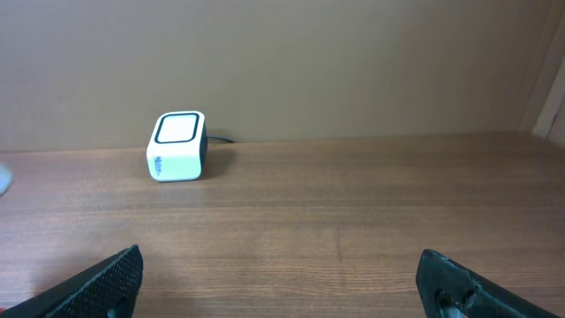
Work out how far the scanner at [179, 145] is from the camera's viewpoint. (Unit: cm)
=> About 48.0 centimetres.
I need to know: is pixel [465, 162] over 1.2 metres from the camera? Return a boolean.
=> false
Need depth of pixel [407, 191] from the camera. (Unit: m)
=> It's about 0.440 metres away.
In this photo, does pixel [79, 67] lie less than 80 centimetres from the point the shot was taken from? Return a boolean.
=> true
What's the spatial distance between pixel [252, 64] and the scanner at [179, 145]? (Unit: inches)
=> approx 8.4 inches
